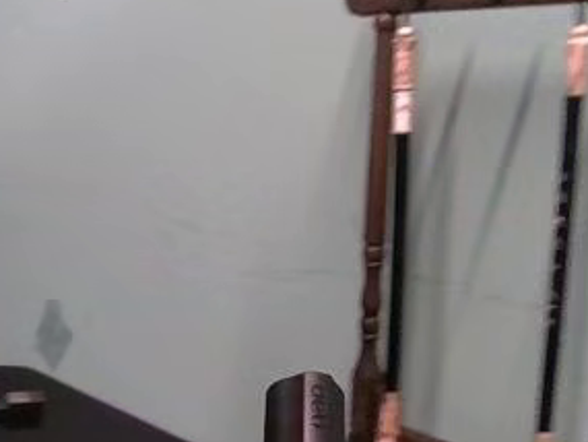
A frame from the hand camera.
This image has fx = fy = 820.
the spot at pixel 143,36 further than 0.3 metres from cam yes
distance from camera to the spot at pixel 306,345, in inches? 22.6 inches
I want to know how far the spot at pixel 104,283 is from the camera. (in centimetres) 73.8 centimetres
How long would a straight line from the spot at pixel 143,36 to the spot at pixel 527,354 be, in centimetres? 39.5 centimetres
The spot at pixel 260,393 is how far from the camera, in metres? 0.608 metres
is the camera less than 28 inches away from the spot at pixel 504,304 yes
